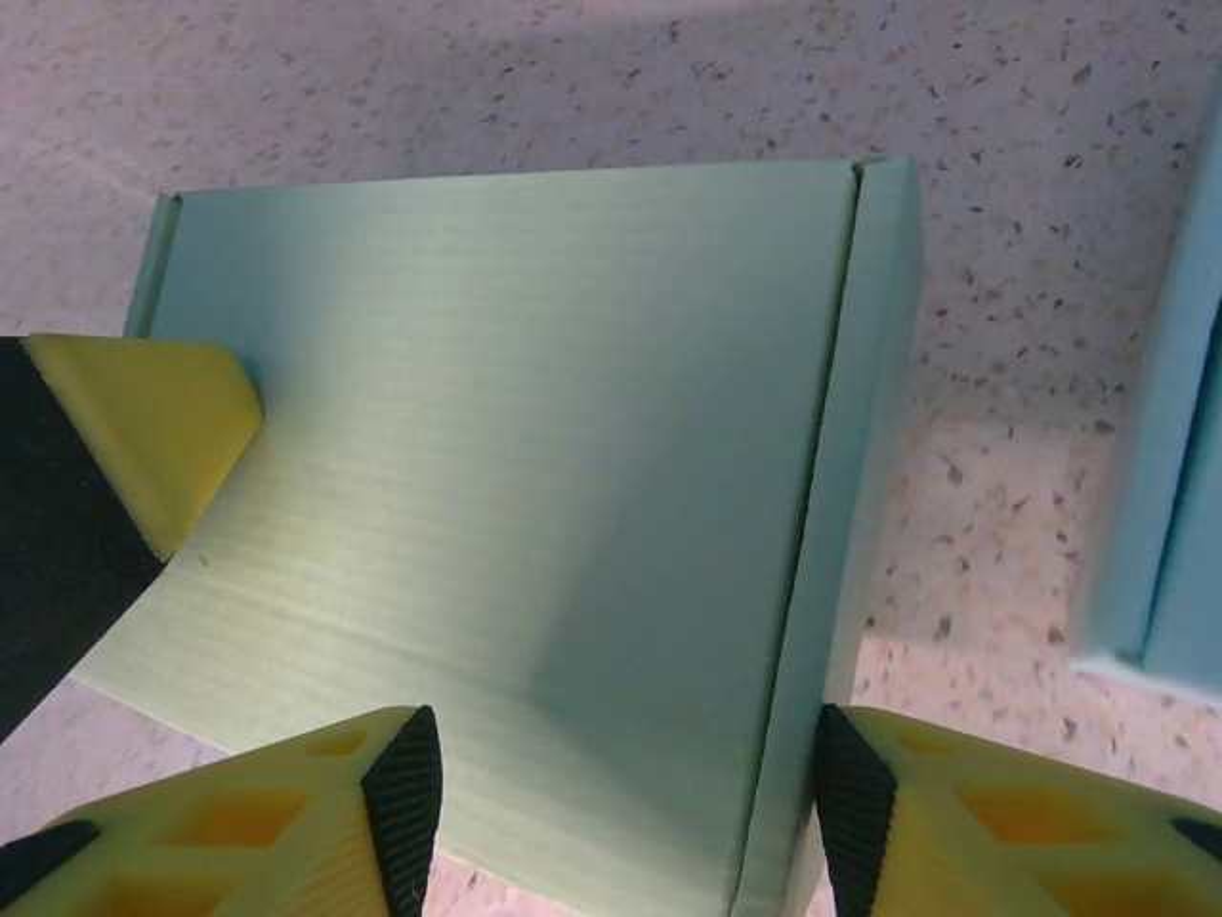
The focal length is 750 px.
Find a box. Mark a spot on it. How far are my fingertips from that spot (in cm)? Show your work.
Where the fingertips would meet: at (624, 744), depth ~ 9.3 cm
Box: at (537, 461), depth ~ 11.1 cm
Ahead = object depth - fingertip depth = 11.1 - 9.3 = 1.8 cm
Right of the fingertips ~ -1.3 cm
Down from the fingertips ~ -3.5 cm
Distance = sqrt(ahead**2 + right**2 + down**2) = sqrt(1.8**2 + (-1.3)**2 + (-3.5)**2) = 4.1 cm
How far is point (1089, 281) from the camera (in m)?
0.149
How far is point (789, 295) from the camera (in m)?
0.097
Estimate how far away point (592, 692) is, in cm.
10.2
